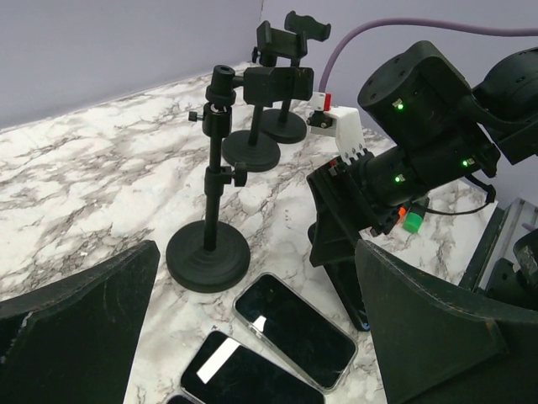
(1) The phone @ (316, 348): left or right of the hand?
Solution: right
(2) How far should the end effector advance along its axis to be level with the phone @ (316, 348)?
Solution: 3.7 cm
